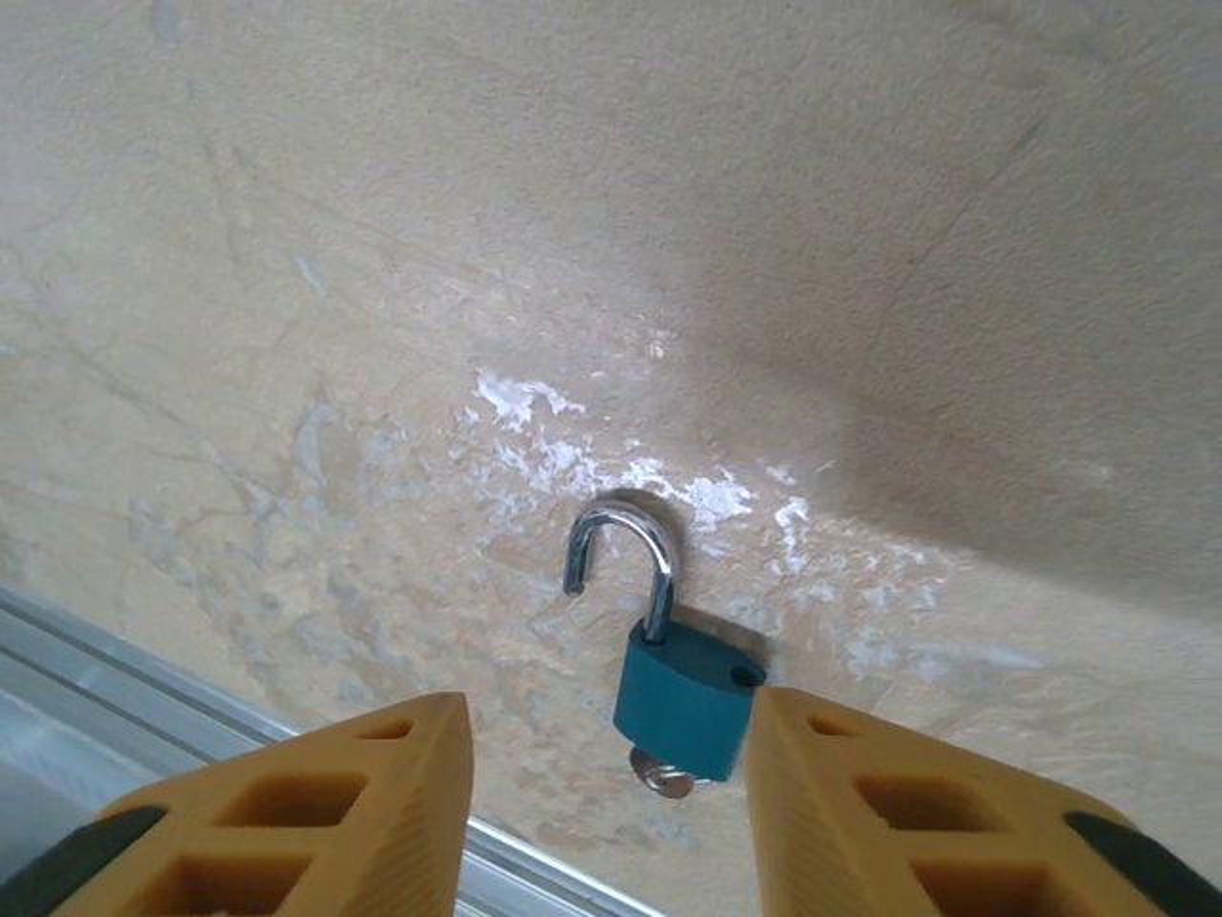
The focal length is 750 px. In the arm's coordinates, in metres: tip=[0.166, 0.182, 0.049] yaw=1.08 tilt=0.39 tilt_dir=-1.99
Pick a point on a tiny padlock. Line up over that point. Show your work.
Tiny padlock: pixel (690, 686)
Where the gripper would land: (710, 563)
Error right in the image ~ 0.000 m
Error up in the image ~ -0.018 m
Image right, in the arm's axes = (cos(yaw), sin(yaw)) = (cos(1.08), sin(1.08)) = (0.471, 0.882)
Image up, in the arm's axes = (-sin(yaw), cos(yaw)) = (-0.882, 0.471)
Move = error right * image right + error up * image up = 0.000 * (0.471, 0.882) + (-0.018) * (-0.882, 0.471) = (0.016, -0.008) m
Goal = tip + move = (0.166, 0.182) + (0.016, -0.008) = (0.182, 0.174) m
Length of the move = sqrt(0.016**2 + (-0.008)**2) = 0.018 m
Lined up before moving (within 0.02 m)? 0.018 < 0.02, so yes
